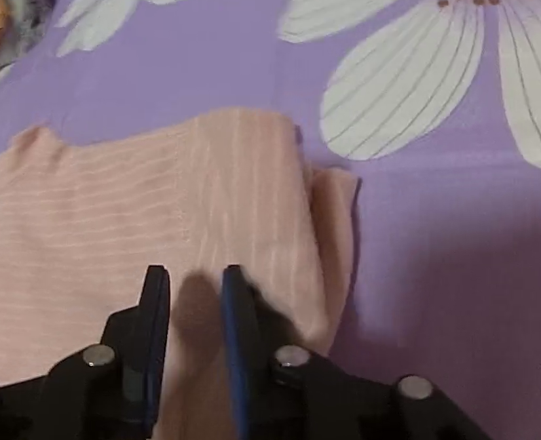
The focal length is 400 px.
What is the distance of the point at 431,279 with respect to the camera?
4.72 inches

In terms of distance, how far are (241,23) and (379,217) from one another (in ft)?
0.47

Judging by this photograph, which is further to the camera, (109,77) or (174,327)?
(109,77)

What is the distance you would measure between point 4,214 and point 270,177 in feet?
0.45

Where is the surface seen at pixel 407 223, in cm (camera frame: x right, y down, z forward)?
(4.6, 0.2, 13.0)

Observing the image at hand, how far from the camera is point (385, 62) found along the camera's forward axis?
0.16 m

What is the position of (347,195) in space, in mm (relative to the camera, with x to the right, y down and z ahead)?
(26, -8, 136)

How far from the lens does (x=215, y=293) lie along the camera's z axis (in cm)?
12.3

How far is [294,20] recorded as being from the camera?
192 millimetres

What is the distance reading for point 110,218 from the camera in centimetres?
15.4

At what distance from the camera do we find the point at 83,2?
0.34m

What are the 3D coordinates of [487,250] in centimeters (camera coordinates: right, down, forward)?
(6.9, 1.1, 11.5)

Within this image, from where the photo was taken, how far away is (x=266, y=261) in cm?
11.7

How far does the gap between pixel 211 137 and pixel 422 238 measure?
3.12 inches

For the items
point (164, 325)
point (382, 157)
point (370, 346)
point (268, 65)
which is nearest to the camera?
point (164, 325)

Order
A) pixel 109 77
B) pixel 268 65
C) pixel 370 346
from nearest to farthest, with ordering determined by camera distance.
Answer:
pixel 370 346 < pixel 268 65 < pixel 109 77

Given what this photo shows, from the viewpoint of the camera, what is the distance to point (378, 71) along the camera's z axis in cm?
15.9

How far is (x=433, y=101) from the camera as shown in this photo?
14.2 cm

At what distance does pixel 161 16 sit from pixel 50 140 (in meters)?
0.14

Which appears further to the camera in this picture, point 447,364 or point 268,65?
point 268,65

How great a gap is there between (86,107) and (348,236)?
0.681 ft

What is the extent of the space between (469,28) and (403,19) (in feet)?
0.10

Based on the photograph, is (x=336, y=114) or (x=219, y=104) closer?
(x=336, y=114)
